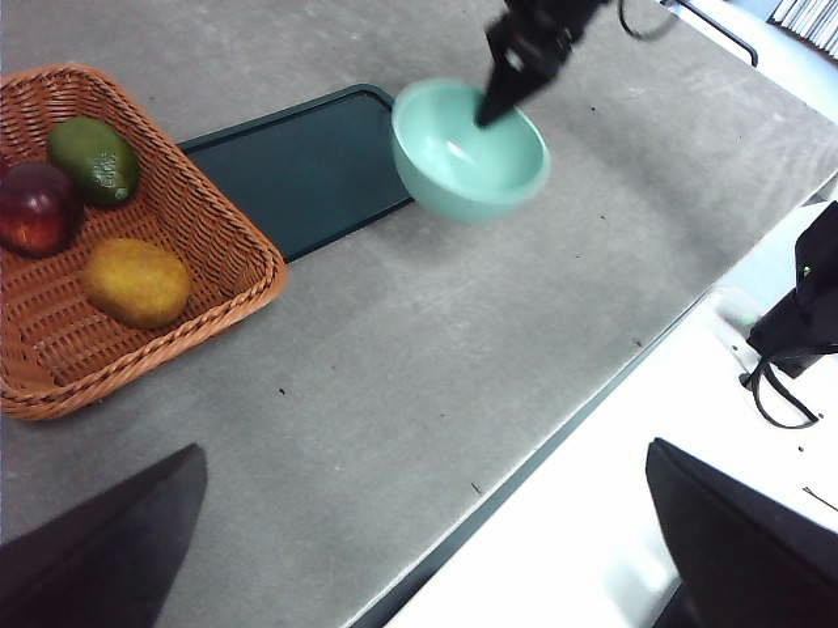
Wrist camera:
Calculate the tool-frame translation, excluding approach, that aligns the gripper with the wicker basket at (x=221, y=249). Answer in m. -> left by 0.158 meters / down by 0.041 meters
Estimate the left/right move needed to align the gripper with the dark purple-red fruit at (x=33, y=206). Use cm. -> left by 27.3 centimeters
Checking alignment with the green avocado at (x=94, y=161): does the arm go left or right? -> left
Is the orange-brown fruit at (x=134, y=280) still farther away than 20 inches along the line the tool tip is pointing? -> no
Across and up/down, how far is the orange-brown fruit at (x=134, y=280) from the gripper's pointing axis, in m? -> left by 0.199 meters / down by 0.048 meters
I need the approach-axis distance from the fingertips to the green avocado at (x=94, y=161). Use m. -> 0.355 meters
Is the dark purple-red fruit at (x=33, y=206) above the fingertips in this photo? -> yes
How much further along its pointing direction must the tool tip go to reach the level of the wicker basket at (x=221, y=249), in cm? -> 33.6 centimeters
